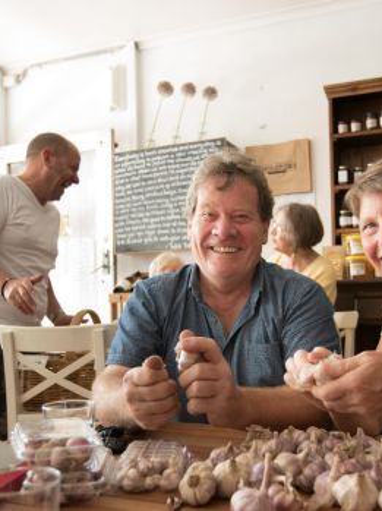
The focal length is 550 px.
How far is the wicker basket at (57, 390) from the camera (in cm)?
199.6
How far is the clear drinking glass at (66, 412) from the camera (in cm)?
89.6
